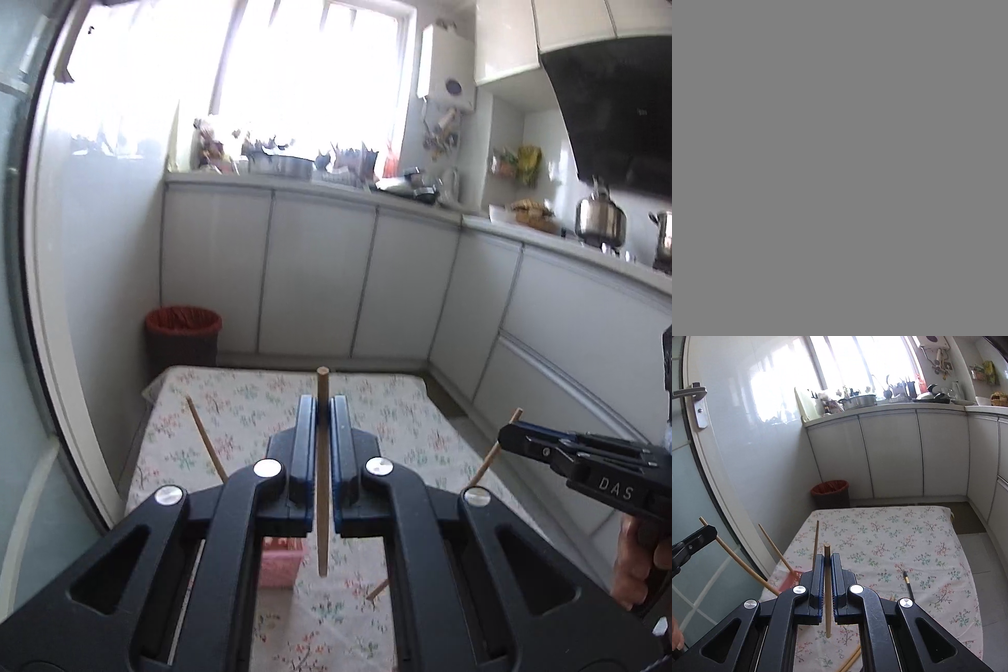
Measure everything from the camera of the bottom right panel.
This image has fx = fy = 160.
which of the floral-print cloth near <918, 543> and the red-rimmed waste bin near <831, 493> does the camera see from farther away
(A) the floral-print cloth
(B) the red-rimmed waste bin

(B) the red-rimmed waste bin

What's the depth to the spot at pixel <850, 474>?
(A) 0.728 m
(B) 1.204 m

(B) 1.204 m

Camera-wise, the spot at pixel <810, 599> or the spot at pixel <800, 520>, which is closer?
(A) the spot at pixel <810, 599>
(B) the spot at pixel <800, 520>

(A) the spot at pixel <810, 599>

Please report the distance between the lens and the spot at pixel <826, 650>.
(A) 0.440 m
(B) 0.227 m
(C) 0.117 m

(B) 0.227 m

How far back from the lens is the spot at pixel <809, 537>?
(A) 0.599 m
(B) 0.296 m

(A) 0.599 m

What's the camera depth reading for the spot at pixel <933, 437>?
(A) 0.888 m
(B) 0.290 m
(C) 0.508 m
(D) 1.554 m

(A) 0.888 m

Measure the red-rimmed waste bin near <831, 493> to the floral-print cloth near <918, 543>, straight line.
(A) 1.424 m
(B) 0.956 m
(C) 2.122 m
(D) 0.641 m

(D) 0.641 m

